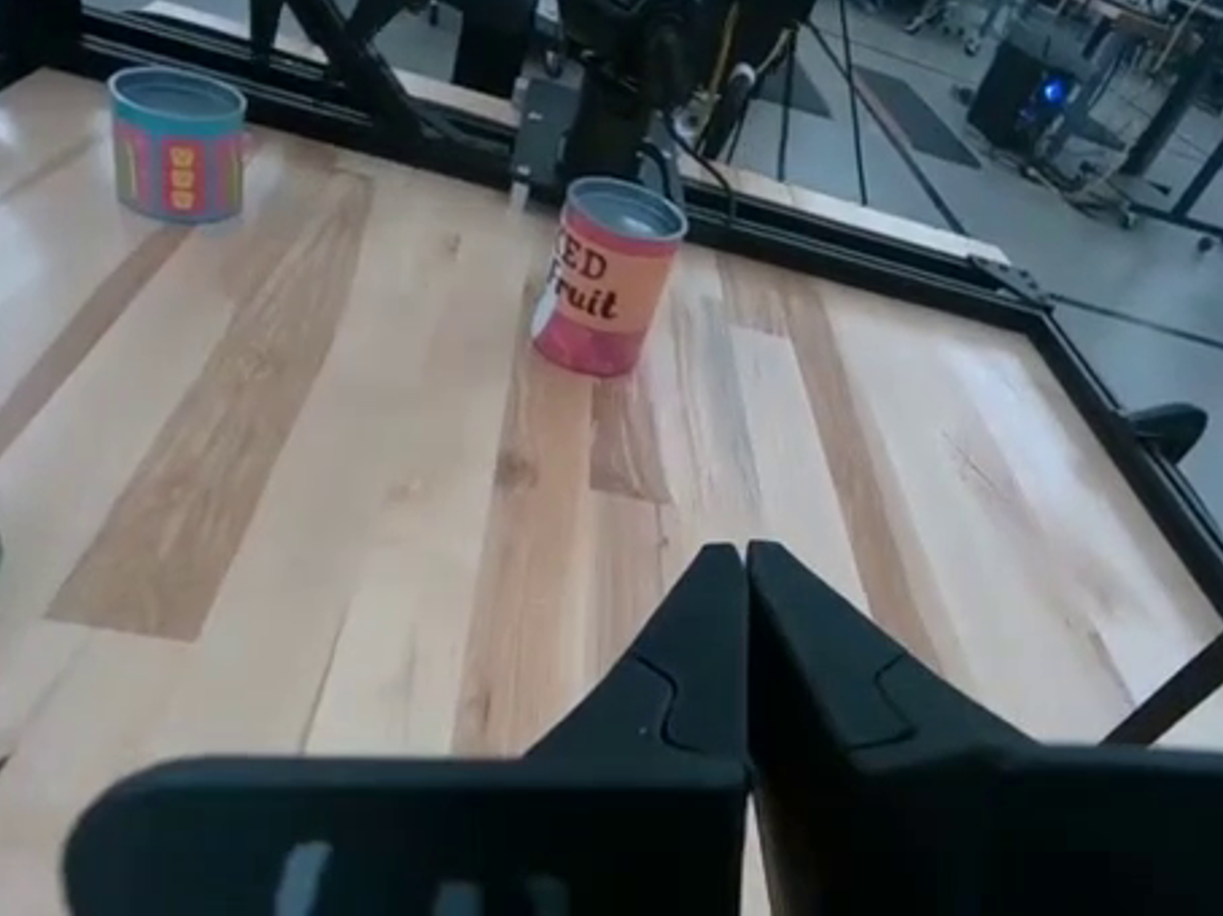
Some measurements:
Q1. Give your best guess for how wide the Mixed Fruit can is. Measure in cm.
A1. about 5.5cm

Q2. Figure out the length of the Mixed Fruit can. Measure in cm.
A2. about 10.2cm

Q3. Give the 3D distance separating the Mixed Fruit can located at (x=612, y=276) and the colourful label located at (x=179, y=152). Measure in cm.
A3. about 23.0cm

